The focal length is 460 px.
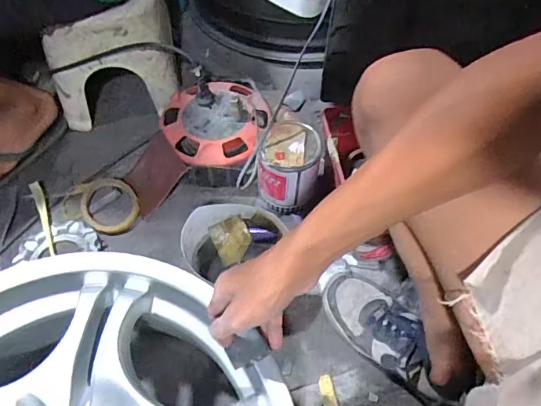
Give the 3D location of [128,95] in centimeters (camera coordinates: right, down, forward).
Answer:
(-26.2, -20.0, 85.8)

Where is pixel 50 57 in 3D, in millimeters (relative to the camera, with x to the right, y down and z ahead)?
(-366, -242, 772)

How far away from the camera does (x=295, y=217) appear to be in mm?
803

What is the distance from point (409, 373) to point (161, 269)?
1.095 feet

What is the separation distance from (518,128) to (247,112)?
0.545 m

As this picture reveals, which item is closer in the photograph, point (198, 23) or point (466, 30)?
point (466, 30)

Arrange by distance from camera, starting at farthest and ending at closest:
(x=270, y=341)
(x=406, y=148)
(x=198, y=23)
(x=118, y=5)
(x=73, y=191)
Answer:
(x=198, y=23) > (x=73, y=191) > (x=118, y=5) > (x=270, y=341) > (x=406, y=148)

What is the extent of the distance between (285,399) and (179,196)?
1.449ft

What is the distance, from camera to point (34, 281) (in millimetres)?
530

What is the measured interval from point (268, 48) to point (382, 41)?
0.372m

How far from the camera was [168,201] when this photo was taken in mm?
799

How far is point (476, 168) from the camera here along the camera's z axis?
340mm

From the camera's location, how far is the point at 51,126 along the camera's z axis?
2.770 feet

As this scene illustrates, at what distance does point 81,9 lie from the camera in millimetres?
705

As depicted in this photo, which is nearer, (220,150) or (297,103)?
(220,150)

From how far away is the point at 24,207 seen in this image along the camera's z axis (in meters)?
0.808

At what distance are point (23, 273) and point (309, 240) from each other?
0.350 m

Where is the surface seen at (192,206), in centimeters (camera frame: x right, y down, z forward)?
(-13.8, 0.6, 81.8)

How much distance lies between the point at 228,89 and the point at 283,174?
22.8 centimetres

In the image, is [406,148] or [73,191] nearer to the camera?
[406,148]

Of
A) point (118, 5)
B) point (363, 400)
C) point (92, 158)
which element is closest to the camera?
point (363, 400)

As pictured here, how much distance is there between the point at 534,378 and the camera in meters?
0.362

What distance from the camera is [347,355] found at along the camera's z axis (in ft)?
2.220
